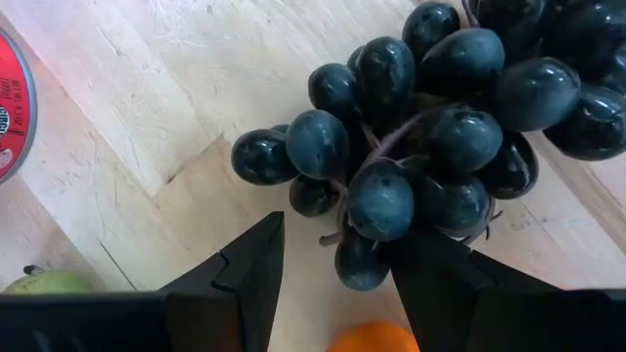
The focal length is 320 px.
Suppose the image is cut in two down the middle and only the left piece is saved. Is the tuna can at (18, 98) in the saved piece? Yes
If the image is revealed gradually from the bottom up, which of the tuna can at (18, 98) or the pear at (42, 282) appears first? The pear
